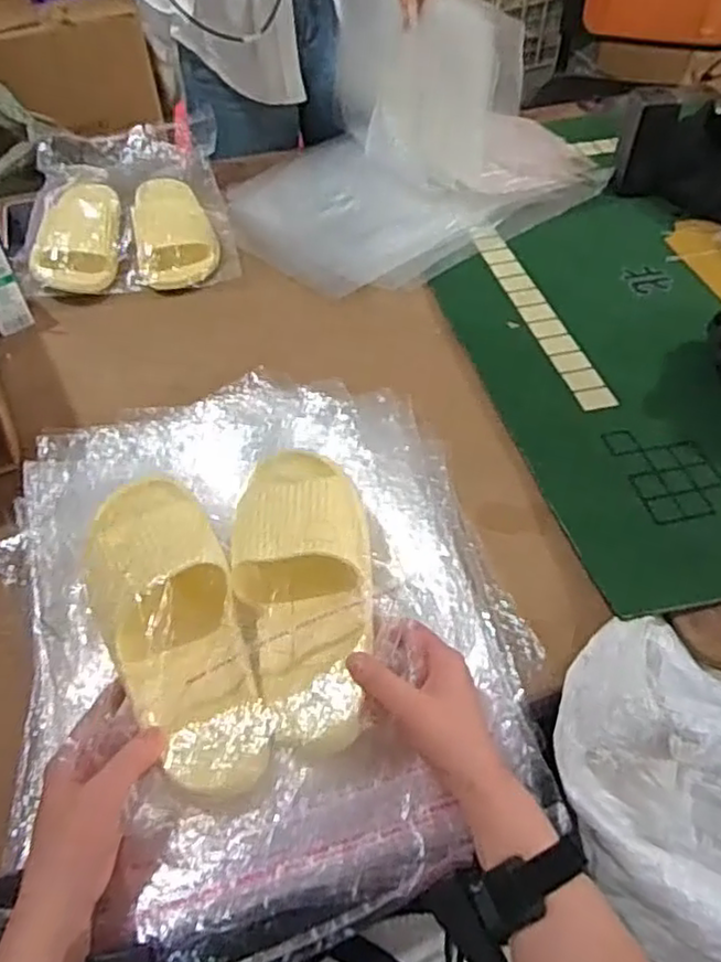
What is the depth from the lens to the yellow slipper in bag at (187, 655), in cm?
53.9
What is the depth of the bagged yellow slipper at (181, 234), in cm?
96.7
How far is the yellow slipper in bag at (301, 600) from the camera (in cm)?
57.3
